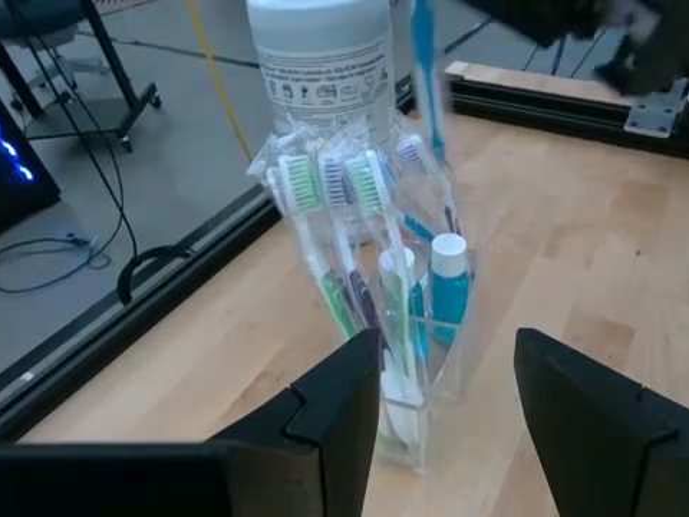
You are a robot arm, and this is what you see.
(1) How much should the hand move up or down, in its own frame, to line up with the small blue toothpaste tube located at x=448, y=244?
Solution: 0.035 m down
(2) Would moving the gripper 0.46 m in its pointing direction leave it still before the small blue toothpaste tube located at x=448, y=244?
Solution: no
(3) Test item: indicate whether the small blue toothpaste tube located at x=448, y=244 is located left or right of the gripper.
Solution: right
